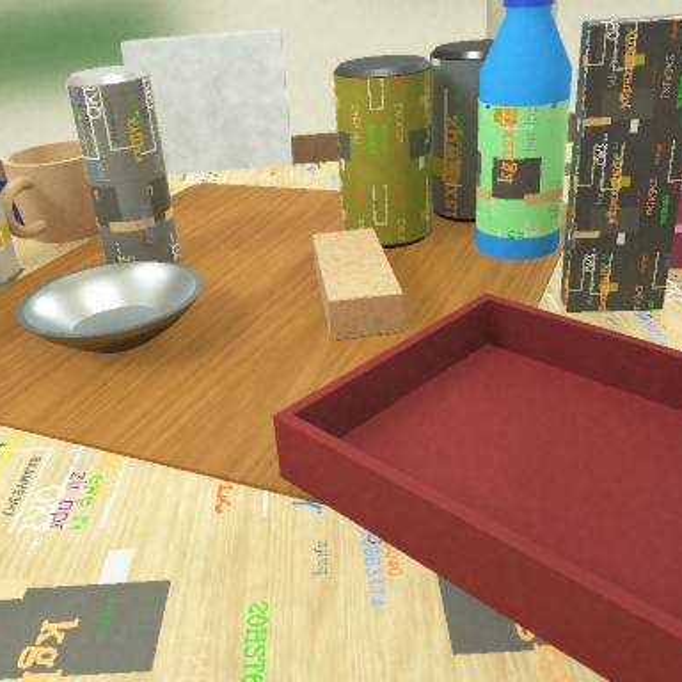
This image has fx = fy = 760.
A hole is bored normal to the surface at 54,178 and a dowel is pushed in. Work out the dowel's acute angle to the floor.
1°.

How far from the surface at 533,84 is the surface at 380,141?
4.0 inches.

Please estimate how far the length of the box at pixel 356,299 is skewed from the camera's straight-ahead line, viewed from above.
5°.

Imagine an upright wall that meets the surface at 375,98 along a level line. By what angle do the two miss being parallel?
0°.

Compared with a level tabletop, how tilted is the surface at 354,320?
90°.

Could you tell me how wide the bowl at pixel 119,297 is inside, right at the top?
3.8 inches.

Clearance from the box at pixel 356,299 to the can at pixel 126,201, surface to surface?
4.0 inches.

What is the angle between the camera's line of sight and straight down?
62°.

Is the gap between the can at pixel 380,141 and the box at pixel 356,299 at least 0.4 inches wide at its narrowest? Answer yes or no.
Yes.

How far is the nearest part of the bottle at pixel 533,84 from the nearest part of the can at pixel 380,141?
1.3 inches.

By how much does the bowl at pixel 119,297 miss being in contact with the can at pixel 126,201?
1.3 inches.

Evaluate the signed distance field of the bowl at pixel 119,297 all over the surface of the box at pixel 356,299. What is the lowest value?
2.8 inches.

